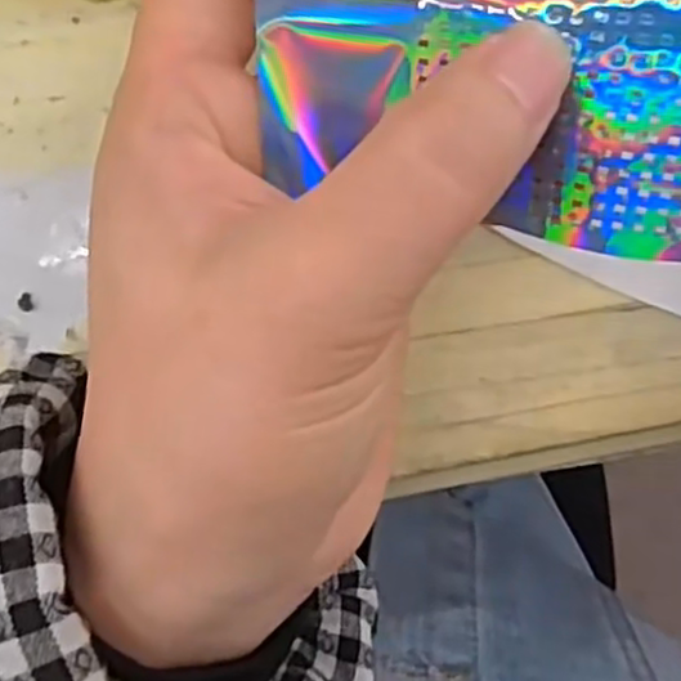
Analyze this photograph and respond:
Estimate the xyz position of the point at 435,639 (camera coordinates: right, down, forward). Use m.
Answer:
(0.030, 0.088, 0.265)

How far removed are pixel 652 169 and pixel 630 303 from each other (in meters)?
0.071

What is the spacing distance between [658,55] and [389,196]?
4.9cm

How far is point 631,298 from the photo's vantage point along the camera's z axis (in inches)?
7.98

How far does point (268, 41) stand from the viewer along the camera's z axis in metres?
0.150

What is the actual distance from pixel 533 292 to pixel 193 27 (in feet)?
0.320

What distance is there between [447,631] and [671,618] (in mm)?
871

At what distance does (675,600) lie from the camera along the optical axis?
101.9 cm

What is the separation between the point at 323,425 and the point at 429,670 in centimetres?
15.0

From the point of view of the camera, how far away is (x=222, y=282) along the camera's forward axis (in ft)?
0.434

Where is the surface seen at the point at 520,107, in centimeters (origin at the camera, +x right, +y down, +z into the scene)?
(2.7, -3.5, 12.7)

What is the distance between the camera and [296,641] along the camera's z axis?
7.77 inches

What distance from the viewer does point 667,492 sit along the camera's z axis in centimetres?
101.2

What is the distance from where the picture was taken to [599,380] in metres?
0.208

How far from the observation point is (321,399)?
5.02 inches

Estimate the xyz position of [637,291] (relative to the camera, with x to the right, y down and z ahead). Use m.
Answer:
(0.071, -0.012, 0.203)

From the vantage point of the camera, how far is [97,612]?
6.03 inches
